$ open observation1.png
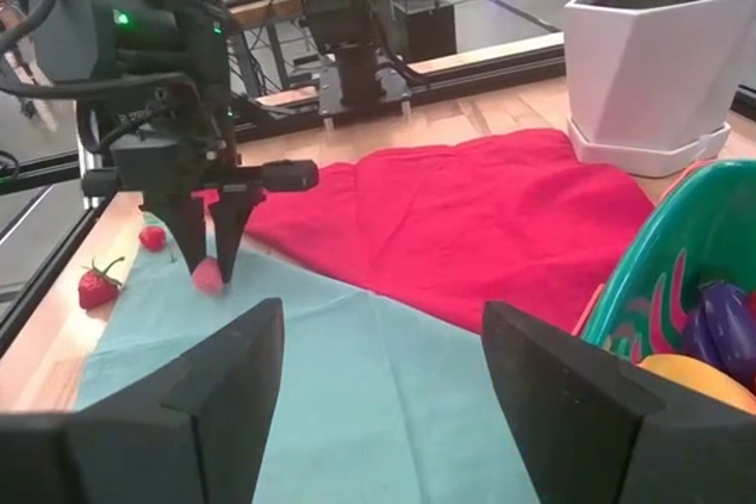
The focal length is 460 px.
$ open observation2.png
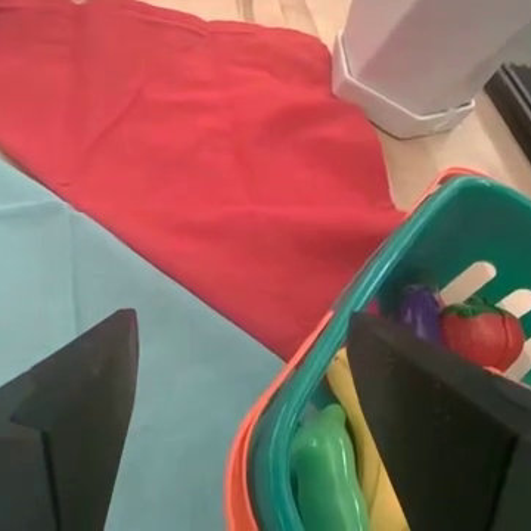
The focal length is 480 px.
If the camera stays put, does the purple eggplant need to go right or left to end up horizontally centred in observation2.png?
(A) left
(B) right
A
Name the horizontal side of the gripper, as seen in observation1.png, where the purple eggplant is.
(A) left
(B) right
B
